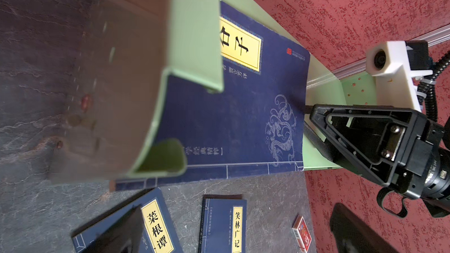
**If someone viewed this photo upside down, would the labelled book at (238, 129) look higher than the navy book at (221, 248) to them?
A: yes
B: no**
B

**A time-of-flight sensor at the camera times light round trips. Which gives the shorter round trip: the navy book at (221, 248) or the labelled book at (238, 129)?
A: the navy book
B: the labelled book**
B

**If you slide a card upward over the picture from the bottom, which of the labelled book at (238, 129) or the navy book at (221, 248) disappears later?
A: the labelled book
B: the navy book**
A

